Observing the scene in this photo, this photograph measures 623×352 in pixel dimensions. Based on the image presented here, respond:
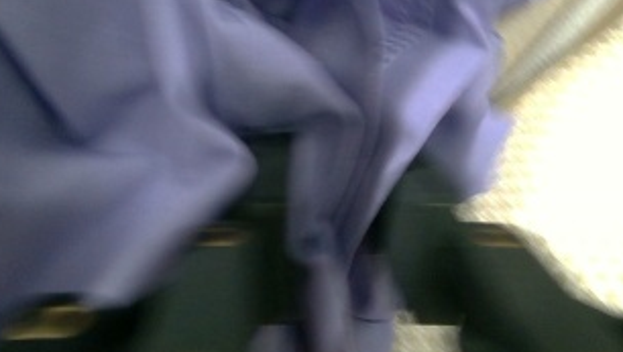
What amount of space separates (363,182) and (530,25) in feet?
0.231

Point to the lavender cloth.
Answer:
(125, 80)

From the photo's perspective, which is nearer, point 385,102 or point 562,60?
point 385,102

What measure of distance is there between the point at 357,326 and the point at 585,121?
0.084 metres

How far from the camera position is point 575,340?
0.172 ft

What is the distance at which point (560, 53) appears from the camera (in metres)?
0.127

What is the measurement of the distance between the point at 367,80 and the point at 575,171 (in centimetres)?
6.3

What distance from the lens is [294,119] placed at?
93 millimetres

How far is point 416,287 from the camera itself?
80 mm

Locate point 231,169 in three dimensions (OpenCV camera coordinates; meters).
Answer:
(-0.016, -0.001, 0.086)

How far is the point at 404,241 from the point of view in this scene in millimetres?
80

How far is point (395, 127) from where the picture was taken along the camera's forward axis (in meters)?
0.091

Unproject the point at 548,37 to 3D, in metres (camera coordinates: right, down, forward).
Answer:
(0.067, -0.039, 0.125)

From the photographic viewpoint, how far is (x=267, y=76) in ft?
0.294

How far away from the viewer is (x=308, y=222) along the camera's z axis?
0.090 metres
